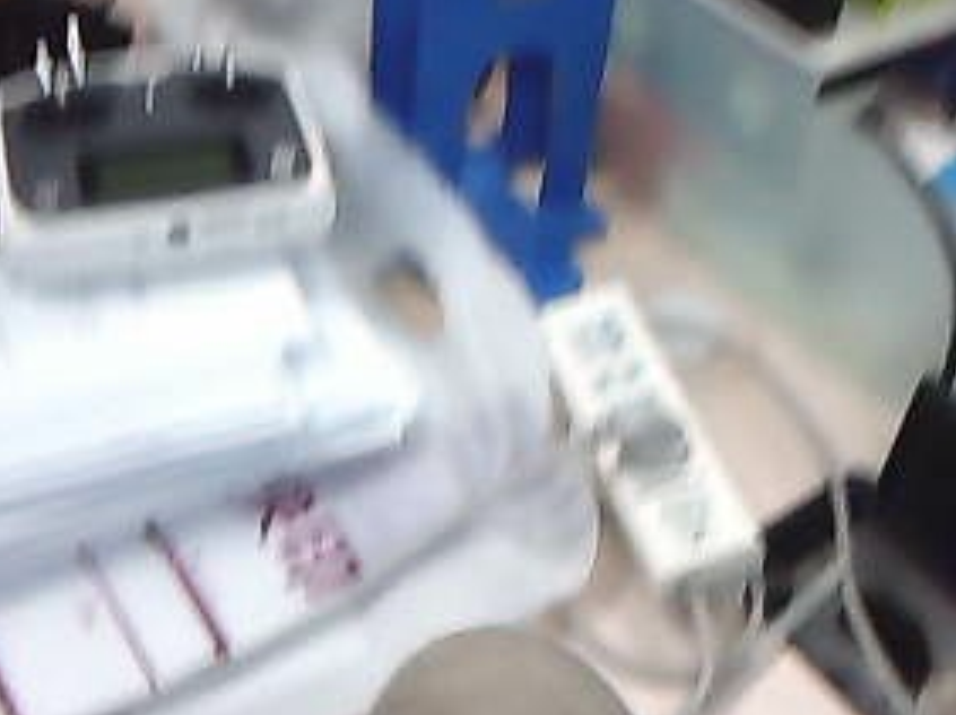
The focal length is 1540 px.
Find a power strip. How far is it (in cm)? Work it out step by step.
Position in the image: (683, 513)
Edge pixels: (597, 470), (696, 418)
Span in pixels = √((696 - 597)² + (470 - 418)²) = 112 px
Physical span ≈ 6.0 cm
Depth = focal length × physical span / span in pixels = 1540 × 6.0 / 112 = 82.5 cm
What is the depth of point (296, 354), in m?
0.78
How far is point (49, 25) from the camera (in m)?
1.06
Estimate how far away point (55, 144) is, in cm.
81.7
